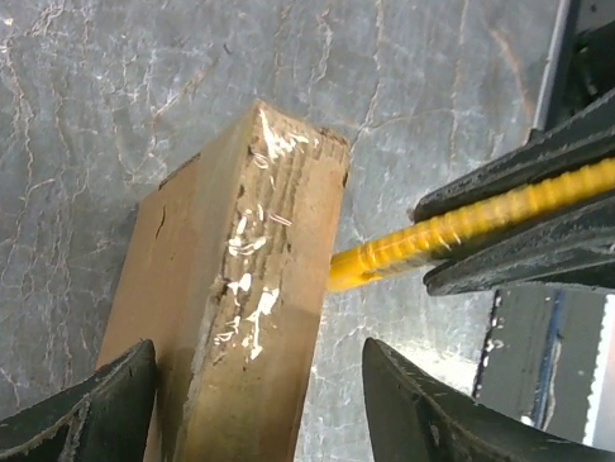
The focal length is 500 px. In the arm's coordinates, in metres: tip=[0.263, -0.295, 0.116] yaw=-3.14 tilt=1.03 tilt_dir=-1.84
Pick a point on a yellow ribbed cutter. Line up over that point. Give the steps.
Yellow ribbed cutter: at (430, 239)
Spot straight below the gripper: (258, 355)
Offset right in the image ~ 0.034 m
Offset up in the image ~ 0.031 m
Image right, in the arm's axes = (cos(yaw), sin(yaw)) = (cos(-3.14), sin(-3.14)) = (-1.000, -0.002)
Image up, in the arm's axes = (-sin(yaw), cos(yaw)) = (0.002, -1.000)
Move = offset right * image right + offset up * image up = 0.034 * (-1.000, -0.002) + 0.031 * (0.002, -1.000) = (-0.034, -0.031) m
Target = tip + move = (0.263, -0.295) + (-0.034, -0.031) = (0.229, -0.326) m
Distance to move = sqrt((-0.034)**2 + (-0.031)**2) = 0.046 m
Lined up before moving (within 0.02 m)? 0.046 >= 0.02, so no
